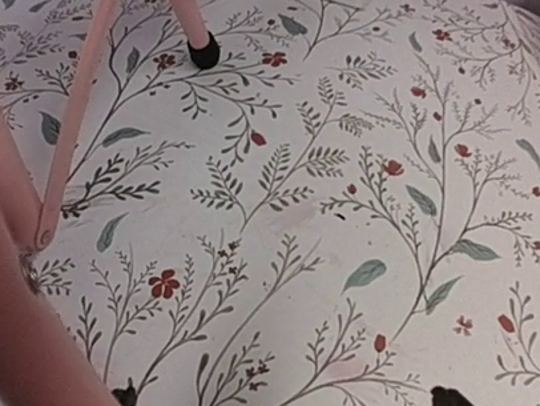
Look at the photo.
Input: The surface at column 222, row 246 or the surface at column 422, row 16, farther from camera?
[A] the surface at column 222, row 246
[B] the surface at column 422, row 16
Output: B
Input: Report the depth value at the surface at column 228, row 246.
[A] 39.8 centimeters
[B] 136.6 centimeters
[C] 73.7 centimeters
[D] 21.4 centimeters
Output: D
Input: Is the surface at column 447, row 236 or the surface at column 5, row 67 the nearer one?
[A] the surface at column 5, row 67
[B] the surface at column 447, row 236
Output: B
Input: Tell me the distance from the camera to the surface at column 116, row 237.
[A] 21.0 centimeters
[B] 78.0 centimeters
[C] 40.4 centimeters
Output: A
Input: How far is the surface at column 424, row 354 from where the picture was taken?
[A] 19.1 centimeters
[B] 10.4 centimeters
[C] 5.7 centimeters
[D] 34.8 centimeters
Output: A
